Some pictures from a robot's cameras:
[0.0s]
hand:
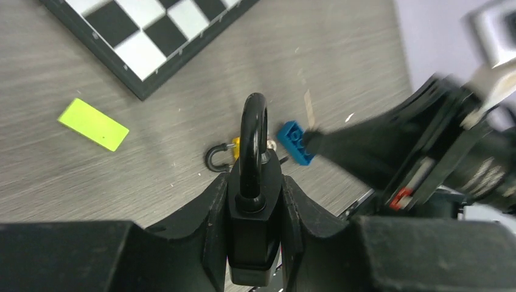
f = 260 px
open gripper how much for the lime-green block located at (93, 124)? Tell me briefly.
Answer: Probably around 0.025 meters.
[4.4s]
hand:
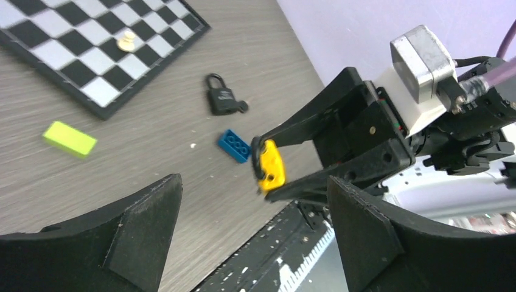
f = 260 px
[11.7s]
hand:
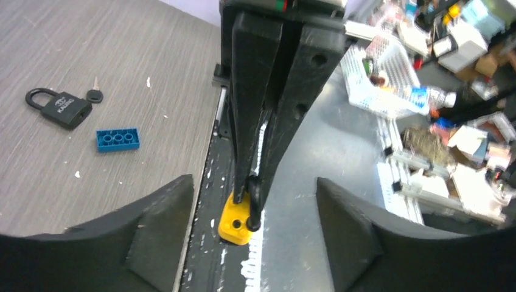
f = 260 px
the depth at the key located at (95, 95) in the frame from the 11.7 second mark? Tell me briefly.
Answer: 0.478 meters.
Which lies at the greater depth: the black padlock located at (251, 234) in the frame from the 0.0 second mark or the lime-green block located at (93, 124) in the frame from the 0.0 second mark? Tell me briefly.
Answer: The lime-green block is the more distant one.
